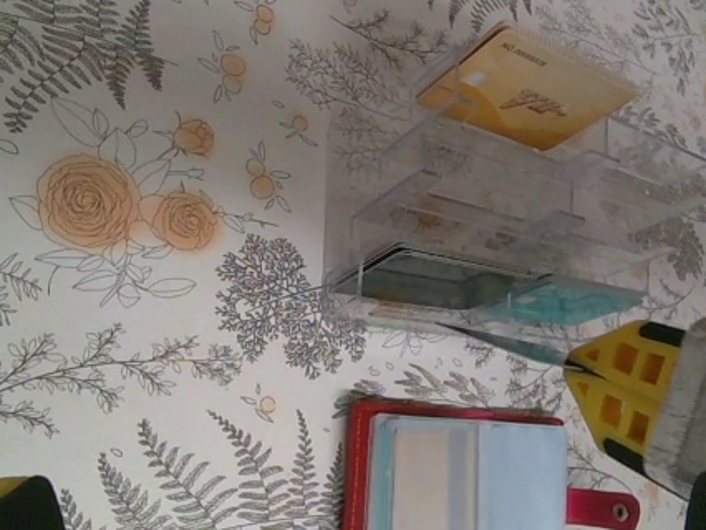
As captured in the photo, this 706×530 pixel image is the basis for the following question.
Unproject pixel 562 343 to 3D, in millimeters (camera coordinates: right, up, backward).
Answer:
(135, -51, -414)

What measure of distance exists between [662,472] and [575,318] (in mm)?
268

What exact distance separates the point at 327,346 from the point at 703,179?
38.5 centimetres

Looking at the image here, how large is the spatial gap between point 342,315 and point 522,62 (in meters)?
0.145

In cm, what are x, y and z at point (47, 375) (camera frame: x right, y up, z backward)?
(-11.6, -4.2, -24.5)

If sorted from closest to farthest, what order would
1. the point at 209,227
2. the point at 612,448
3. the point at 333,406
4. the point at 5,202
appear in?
the point at 612,448 < the point at 5,202 < the point at 209,227 < the point at 333,406

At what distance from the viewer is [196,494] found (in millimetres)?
269

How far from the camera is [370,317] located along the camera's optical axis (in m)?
0.334

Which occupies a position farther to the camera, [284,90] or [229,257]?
[284,90]

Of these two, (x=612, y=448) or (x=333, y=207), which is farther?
(x=333, y=207)

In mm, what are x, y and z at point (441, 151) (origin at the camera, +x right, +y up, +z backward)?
(41, 52, -295)

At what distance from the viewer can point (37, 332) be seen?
245mm

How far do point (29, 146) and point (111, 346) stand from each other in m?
0.086

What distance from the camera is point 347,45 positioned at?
356 millimetres

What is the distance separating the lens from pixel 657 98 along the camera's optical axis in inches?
21.15

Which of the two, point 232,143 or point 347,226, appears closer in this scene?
point 232,143

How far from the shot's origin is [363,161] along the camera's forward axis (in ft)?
1.143

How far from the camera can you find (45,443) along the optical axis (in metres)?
0.241

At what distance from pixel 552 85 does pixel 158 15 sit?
7.07 inches

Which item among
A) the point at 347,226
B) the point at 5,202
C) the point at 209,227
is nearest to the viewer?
the point at 5,202

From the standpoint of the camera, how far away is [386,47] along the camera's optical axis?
0.372 metres

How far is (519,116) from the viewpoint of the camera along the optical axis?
0.295 meters

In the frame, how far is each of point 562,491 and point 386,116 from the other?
0.238 metres
